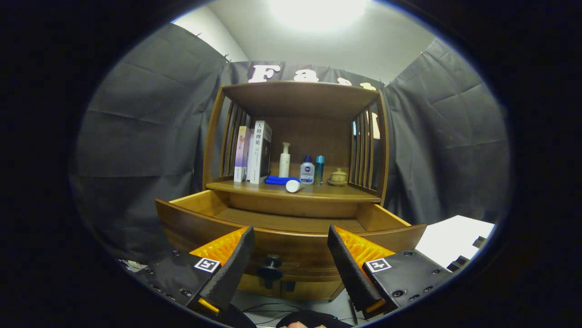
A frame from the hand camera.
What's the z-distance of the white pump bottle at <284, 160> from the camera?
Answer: about 24.6 inches
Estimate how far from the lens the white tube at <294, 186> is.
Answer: about 16.1 inches
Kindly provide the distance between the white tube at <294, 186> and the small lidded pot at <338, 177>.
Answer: about 11.0 inches
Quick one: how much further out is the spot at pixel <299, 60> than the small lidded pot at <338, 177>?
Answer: about 27.1 inches
